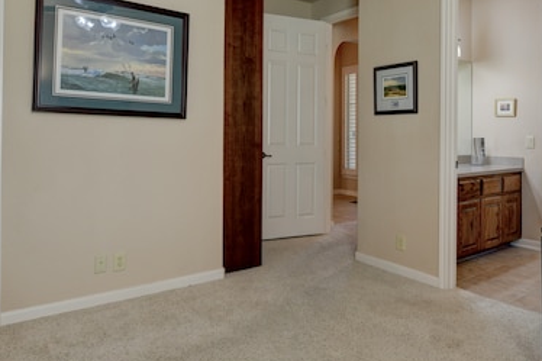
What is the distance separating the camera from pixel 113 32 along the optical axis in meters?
2.75

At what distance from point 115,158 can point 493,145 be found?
149 inches

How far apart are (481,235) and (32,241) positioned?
3530 mm

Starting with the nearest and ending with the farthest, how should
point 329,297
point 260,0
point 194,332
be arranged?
point 194,332 → point 329,297 → point 260,0

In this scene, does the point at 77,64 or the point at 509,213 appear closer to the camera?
the point at 77,64

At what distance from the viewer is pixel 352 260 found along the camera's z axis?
12.6ft

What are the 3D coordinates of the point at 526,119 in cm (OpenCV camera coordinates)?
(260, -62, 416)

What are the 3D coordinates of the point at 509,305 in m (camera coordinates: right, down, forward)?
(1.56, 0.80, 2.82)

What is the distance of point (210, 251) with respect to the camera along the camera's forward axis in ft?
11.0

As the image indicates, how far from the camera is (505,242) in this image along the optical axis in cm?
416

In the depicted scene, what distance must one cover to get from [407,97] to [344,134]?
4408mm

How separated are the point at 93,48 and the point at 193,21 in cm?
76

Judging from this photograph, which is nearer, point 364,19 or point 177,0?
point 177,0

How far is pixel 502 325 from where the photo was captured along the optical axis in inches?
99.3

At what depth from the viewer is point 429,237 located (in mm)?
3173

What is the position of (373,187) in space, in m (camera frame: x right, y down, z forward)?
(0.88, 0.05, 3.62)

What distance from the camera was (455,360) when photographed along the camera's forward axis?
85.2 inches

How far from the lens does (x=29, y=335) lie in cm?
250

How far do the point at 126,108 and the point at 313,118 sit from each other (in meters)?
2.28

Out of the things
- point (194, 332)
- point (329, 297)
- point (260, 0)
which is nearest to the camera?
point (194, 332)

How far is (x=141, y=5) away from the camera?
282 centimetres

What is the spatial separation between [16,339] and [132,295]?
72 cm

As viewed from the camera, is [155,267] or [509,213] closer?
[155,267]
